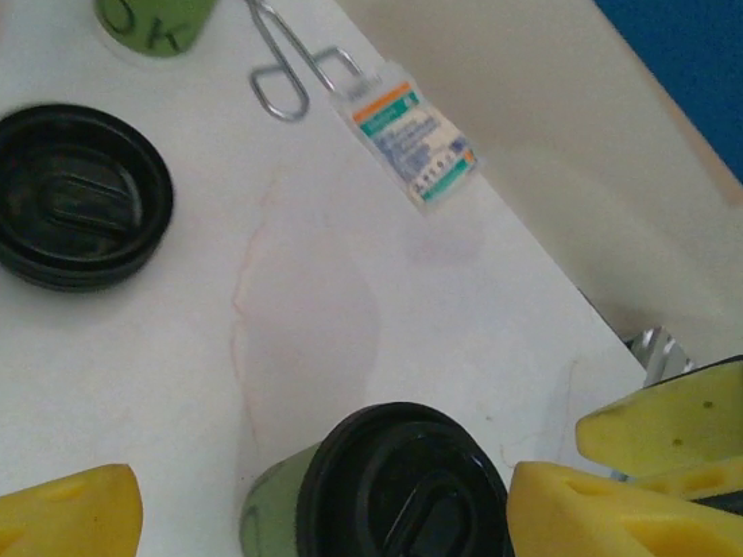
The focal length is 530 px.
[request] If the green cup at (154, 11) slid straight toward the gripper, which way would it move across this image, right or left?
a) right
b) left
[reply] a)
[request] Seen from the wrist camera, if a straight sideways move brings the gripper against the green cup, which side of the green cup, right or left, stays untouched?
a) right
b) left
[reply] b)
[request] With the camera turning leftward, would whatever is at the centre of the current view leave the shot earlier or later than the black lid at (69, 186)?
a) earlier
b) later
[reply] a)
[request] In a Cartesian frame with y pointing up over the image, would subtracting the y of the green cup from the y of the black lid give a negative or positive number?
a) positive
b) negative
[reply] b)
